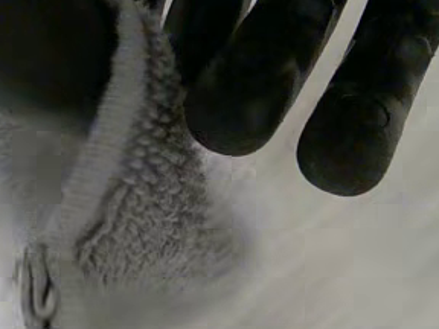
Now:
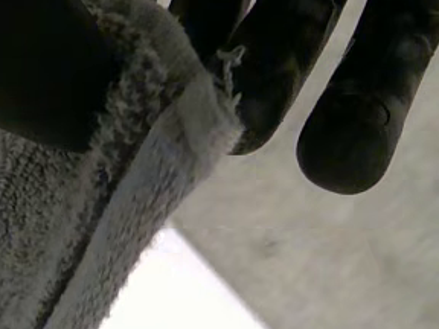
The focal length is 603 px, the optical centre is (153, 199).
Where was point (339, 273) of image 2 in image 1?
out of view
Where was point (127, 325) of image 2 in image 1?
out of view
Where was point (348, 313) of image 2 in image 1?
out of view
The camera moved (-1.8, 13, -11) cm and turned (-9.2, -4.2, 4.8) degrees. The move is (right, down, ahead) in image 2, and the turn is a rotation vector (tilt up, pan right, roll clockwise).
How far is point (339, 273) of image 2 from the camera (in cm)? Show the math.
Same point in image 1: out of view, so can't triangulate
Estimated depth ≈ 67.7 cm
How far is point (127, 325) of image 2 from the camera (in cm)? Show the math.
Same point in image 1: out of view, so can't triangulate
Estimated depth ≈ 58.6 cm
